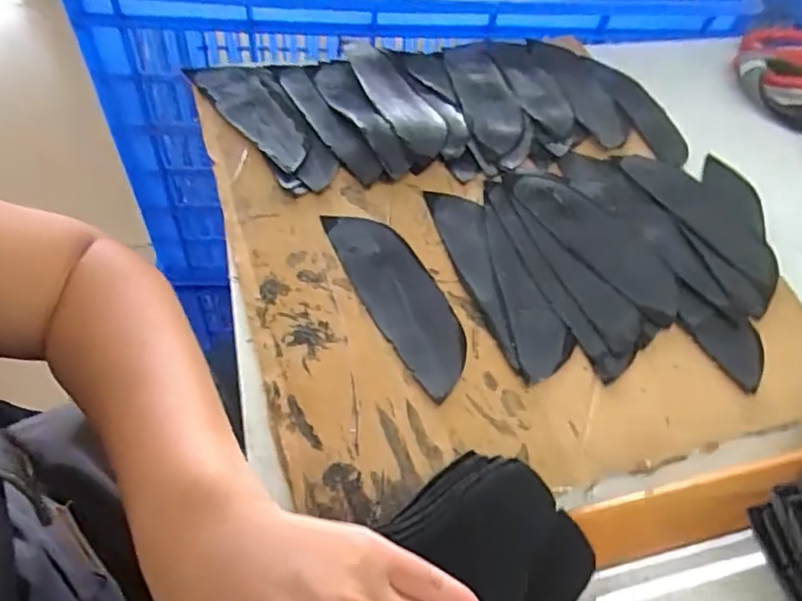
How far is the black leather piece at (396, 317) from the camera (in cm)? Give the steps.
Endpoints: (324, 216), (449, 394)
Physical span ≈ 14.0 cm
Span in pixels = √((449 − 324)² + (394 − 216)²) = 218 px
Focal length ≈ 620 px
Distance = focal length × physical span ÷ span in pixels = 620 × 14.0 ÷ 218 = 39.8 cm
